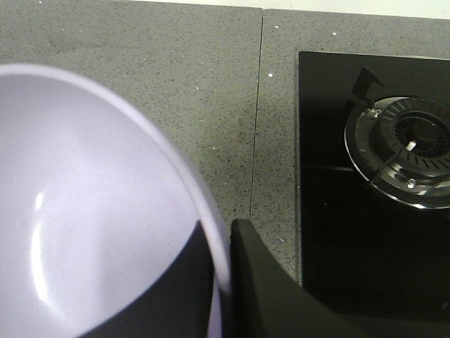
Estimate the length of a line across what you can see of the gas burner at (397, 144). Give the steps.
True span ≈ 13.7 cm
Endpoints: (397, 97), (397, 200)
Apparent span = 200 - 97 = 103 px
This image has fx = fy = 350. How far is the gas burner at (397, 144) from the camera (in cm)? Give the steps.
Distance from the camera = focal length × true span / apparent span = 350 × 13.7 / 103 = 46.6 cm
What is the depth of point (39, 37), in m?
0.59
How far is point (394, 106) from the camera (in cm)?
45.4
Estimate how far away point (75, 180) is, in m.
0.16
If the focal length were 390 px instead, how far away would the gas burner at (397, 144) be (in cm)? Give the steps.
Distance from the camera = focal length × true span / apparent span = 390 × 13.7 / 103 = 51.9 cm
